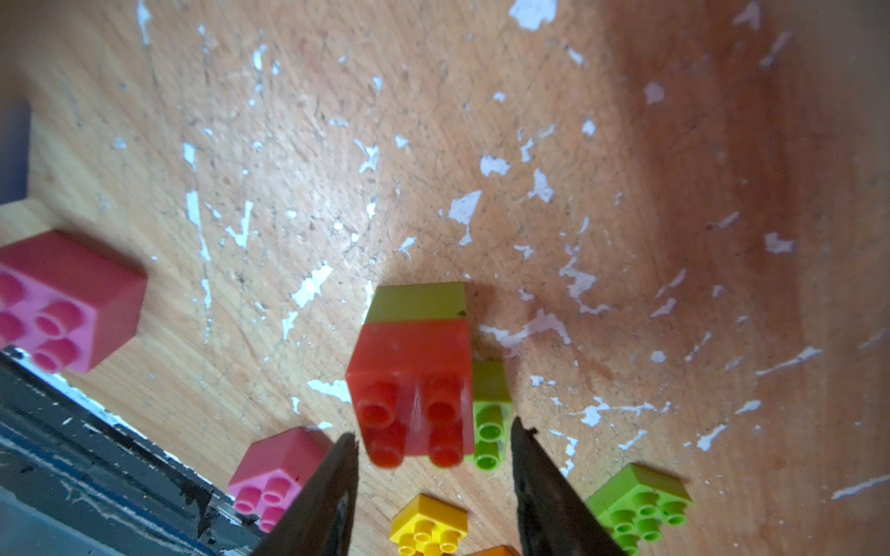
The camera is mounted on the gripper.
[request] Could you estimate how far the red brick at (x=414, y=385) is from the fingertips of the gripper?
[reply] 3.1 centimeters
[request] What's the horizontal offset of the green brick at (x=419, y=301) from the tool tip in this view?
[reply] left by 0.6 centimeters
